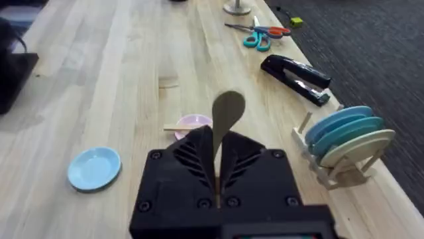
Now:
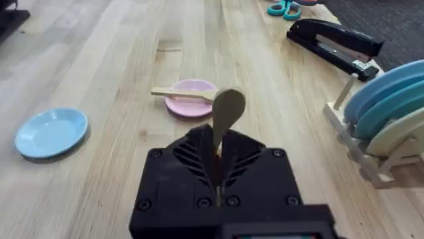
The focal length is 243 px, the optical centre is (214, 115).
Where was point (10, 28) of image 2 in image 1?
[27, 73]
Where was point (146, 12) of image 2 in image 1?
[142, 48]
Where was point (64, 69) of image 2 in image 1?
[85, 110]
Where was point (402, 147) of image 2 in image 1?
[340, 163]
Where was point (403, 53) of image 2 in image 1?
[360, 52]
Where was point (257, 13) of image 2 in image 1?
[235, 45]
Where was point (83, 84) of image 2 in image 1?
[105, 124]
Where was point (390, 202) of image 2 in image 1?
[336, 198]
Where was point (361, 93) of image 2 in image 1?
[314, 128]
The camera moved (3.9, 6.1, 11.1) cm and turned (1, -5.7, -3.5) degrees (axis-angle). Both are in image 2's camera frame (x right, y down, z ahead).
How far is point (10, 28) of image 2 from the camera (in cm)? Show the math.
In image 1: (27, 73)
Lens distortion: small
Corrected for the turn = (27, 73) rotated by (-1, 5.7, 3.5) degrees = (66, 70)
Parallax in x = 66 - 10 = 56 px
Pixels from centre = 66 - 214 = -148 px
Depth = (focal length * move right - pixels from centre * move ahead) / parallax = (243 * 3.9 - (-148) * 11.1) / 56 = (947.7 - (-1642.8)) / 56 = 2590.5 / 56 = 46.3 cm
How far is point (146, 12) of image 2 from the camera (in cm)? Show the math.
In image 1: (142, 48)
Lens distortion: small
Corrected for the turn = (142, 48) rotated by (-1, 5.7, 3.5) degrees = (172, 51)
Parallax in y = 51 - 12 = 39 px
Pixels from centre = 51 - 115 = -64 px
Depth = (focal length * move down - pixels from centre * move ahead) / parallax = (243 * 6.1 - (-64) * 11.1) / 39 = (1482.3 - (-710.4)) / 39 = 2192.7 / 39 = 56.2 cm
